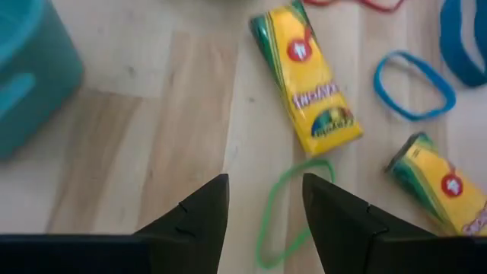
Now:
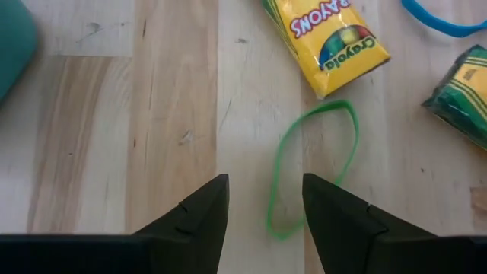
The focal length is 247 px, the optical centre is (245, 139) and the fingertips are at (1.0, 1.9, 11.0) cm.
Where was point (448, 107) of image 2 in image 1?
[400, 175]
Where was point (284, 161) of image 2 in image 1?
[274, 203]
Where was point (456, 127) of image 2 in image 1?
[404, 190]
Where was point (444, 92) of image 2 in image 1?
[397, 164]
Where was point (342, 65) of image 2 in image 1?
[328, 135]
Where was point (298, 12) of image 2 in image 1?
[300, 89]
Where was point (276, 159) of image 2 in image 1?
[268, 201]
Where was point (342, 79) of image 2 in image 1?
[326, 146]
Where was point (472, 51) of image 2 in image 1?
[419, 136]
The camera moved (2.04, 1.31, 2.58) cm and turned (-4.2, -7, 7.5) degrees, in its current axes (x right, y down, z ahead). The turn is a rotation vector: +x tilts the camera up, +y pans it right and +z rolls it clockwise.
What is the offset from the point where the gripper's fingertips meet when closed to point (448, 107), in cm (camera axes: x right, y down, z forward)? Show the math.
Same point in image 1: (400, 175)
Lens distortion: small
With the camera's turn undone = (400, 175) rotated by (4.2, 7, -7.5) degrees = (447, 135)
Disparity in y = 135 - 107 = 28 px
Pixels from centre = 135 - 139 = -4 px
Depth = (focal length · move down - pixels from centre · move ahead) / disparity = (247 · 1.31 - (-4) · 2.58) / 28 = (323.57 - (-10.32)) / 28 = 333.89 / 28 = 11.9 cm
Right of the camera = (x - centre x) · depth / focal length = (448 - 245) · 11.9 / 247 = 9.8 cm
Down from the camera = (y - centre y) · depth / focal length = (107 - 139) · 11.9 / 247 = -1.5 cm
Offset = (right, down, depth) - fingertips = (9.8, -1.5, 11.9) - (1.0, 1.9, 11.0) = (8.8, -3.4, 0.9) cm
Between the fingers? no
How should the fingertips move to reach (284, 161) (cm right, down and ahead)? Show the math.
Same point in image 1: (274, 203)
Lens distortion: small
With the camera's turn undone = (274, 203) rotated by (4.2, 7, -7.5) degrees = (311, 179)
Disparity in x = 311 - 284 = 27 px
Pixels from centre = 311 - 245 = 66 px
Depth = (focal length · move right - pixels from centre · move ahead) / disparity = (247 · 2.04 - 66 · 2.58) / 27 = (503.88 - 170.28) / 27 = 333.6 / 27 = 12.4 cm
Right of the camera = (x - centre x) · depth / focal length = (284 - 245) · 12.4 / 247 = 2.0 cm
Down from the camera = (y - centre y) · depth / focal length = (161 - 139) · 12.4 / 247 = 1.1 cm
Offset = (right, down, depth) - fingertips = (2.0, 1.1, 12.4) - (1.0, 1.9, 11.0) = (1.0, -0.8, 1.4) cm
Between the fingers? no
